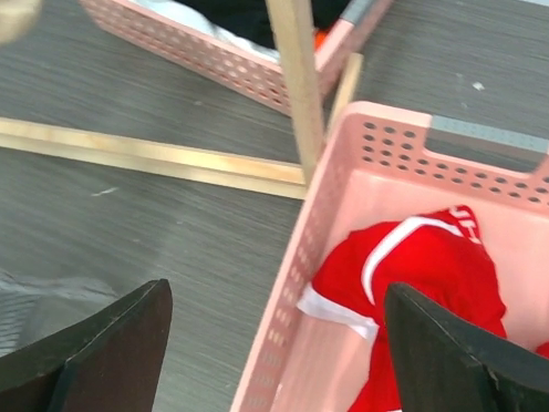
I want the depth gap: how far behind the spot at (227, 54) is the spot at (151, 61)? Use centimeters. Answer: 9.6 centimetres
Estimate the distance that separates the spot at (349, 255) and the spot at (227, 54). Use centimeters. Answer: 20.1 centimetres
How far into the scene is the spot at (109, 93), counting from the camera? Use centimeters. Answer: 50.0 centimetres
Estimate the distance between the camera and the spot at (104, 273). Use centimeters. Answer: 42.4 centimetres
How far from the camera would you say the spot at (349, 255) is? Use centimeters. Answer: 33.2 centimetres
